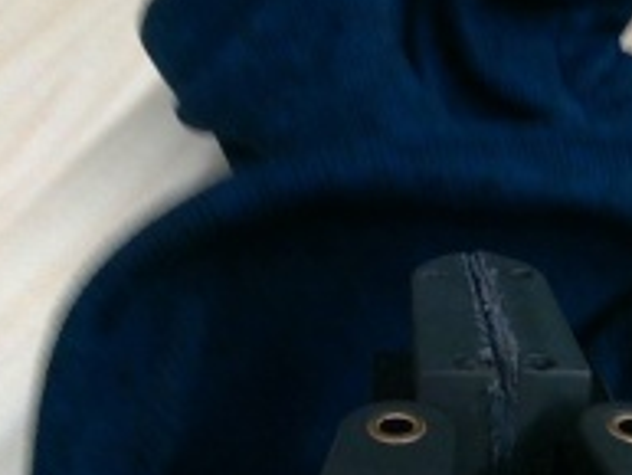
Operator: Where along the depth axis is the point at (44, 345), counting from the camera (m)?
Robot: Approx. 0.252 metres.
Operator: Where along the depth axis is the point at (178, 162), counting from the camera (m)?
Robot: Approx. 0.290 metres.
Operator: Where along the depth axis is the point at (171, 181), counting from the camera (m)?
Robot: Approx. 0.285 metres.
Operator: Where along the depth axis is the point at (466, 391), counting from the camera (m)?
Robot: Approx. 0.078 metres.
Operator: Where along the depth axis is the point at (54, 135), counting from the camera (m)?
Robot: Approx. 0.296 metres.
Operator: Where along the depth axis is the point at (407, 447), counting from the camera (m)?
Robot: Approx. 0.068 metres.
